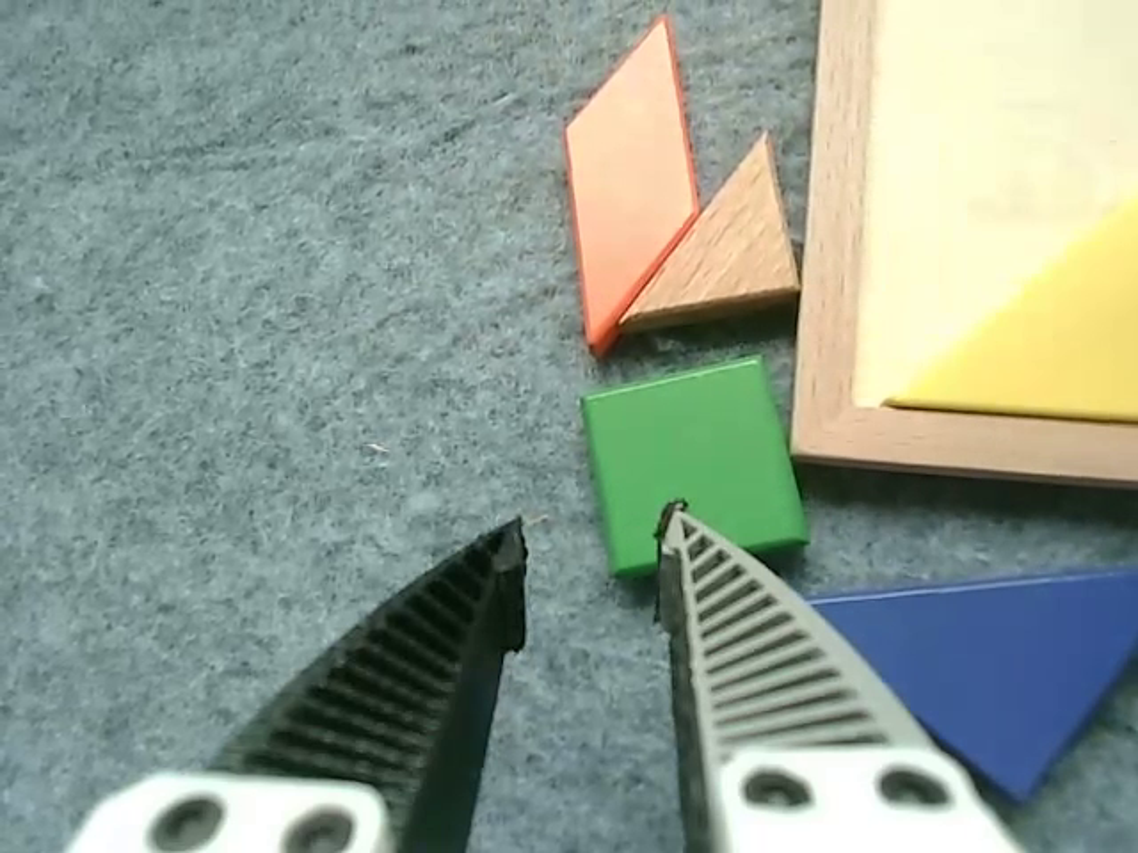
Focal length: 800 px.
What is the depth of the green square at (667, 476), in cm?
14.5
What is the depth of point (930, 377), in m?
0.139
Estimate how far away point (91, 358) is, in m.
0.193
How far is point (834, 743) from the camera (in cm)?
7.9
